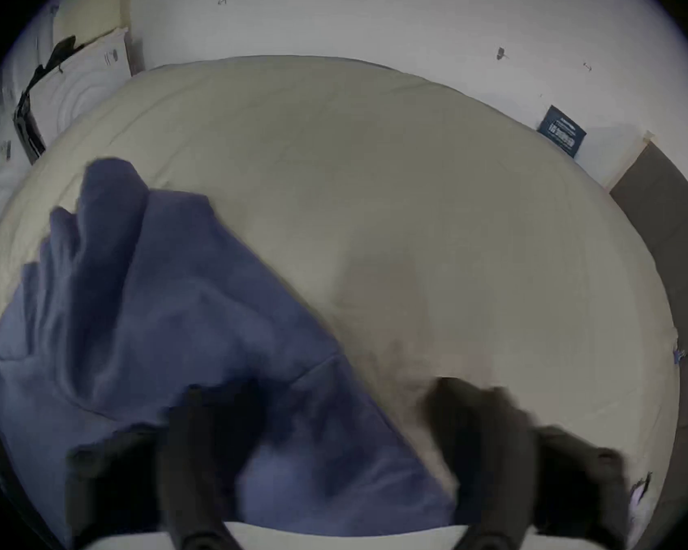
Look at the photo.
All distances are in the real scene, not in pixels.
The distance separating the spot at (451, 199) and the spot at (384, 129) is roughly twelve centimetres.
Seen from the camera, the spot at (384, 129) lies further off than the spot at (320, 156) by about four centimetres.
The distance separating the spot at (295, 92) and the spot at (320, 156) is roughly nineteen centimetres.
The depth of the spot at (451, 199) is seventeen centimetres.
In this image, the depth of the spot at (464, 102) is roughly forty centimetres.
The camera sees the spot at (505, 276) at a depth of fourteen centimetres.
